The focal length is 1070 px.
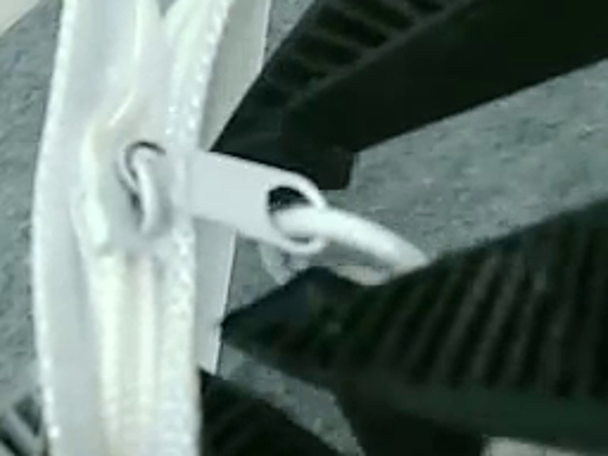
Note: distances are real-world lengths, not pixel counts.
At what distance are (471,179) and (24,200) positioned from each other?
0.161 m

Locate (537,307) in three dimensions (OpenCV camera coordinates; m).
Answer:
(0.021, 0.007, 0.099)

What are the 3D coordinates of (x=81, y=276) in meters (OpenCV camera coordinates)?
(-0.024, 0.005, 0.116)

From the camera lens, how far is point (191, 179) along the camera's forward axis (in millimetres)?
120

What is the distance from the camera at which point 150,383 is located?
0.375ft

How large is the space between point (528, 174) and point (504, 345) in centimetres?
21.5

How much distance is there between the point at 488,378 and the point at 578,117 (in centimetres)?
22.8

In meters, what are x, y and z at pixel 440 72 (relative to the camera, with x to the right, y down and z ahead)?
(0.015, -0.018, 0.123)

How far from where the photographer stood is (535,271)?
0.101 m

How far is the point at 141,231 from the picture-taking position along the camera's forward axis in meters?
0.117

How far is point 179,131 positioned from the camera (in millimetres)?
122

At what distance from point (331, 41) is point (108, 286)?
38mm

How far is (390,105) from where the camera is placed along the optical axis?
127mm

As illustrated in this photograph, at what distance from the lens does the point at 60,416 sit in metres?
0.111

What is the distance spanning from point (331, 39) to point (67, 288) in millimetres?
42

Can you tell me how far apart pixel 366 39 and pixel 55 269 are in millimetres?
44

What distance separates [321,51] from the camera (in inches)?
5.02

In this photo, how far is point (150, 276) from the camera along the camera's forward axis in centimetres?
11.7
